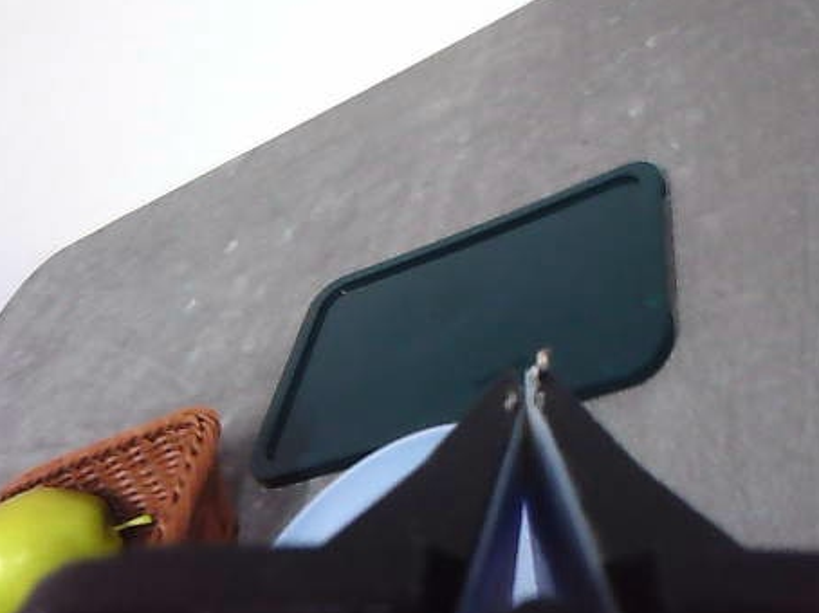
In which direction and by how much should the end effector translate sideways to align with the black tray at column 406, row 336 in mm? Roughly is fine.
It comes to 72 mm to the left.
Estimate how much forward motion is left before the fingertips draw even with the basket at column 157, row 469. Answer in mm. Roughly is fine.
282 mm more.
In the wrist-mounted camera's picture, how far above or below the tool's aim does the basket at column 157, row 469 appear in mm? Roughly is fine.
You need 222 mm down.
In this wrist-cam shot, is the basket at column 157, row 469 right of the fingers? (yes/no)
No
How far away does the black tray at column 406, row 336 sit from the point where this was shot in mm? Roughly is fine.
The camera is 486 mm from the black tray at column 406, row 336.
